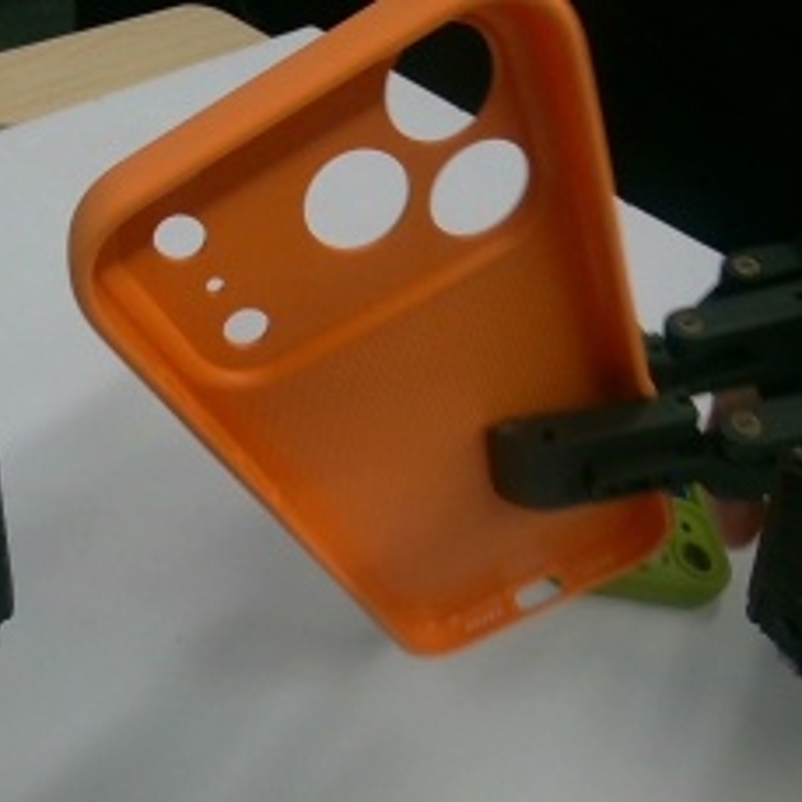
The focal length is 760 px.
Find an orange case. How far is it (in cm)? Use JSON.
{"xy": [443, 330], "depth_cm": 13.7}
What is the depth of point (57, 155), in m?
0.367
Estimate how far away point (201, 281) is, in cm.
12.2
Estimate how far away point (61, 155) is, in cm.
36.7
